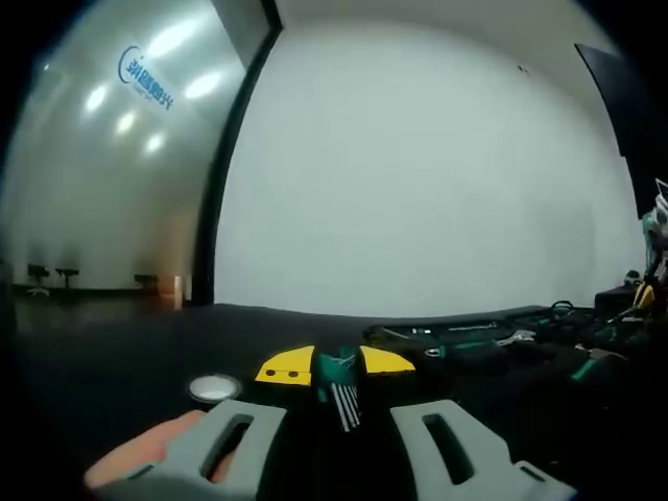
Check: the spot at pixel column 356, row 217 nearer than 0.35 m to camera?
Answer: nope
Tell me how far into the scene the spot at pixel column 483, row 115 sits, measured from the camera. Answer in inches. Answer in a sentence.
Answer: The distance between the lens and the spot at pixel column 483, row 115 is 26.4 in.
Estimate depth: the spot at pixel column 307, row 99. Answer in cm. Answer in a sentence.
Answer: The camera is separated from the spot at pixel column 307, row 99 by 69.4 cm.
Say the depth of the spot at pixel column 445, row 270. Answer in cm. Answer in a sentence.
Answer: The spot at pixel column 445, row 270 has a depth from the camera of 62.2 cm.
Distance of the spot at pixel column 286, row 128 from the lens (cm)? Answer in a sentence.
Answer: Along the camera's viewing axis, the spot at pixel column 286, row 128 is 68.3 cm out.
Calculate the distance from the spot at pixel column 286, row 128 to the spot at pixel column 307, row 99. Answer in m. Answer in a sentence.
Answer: The 3D distance between the spot at pixel column 286, row 128 and the spot at pixel column 307, row 99 comes to 0.158 m.
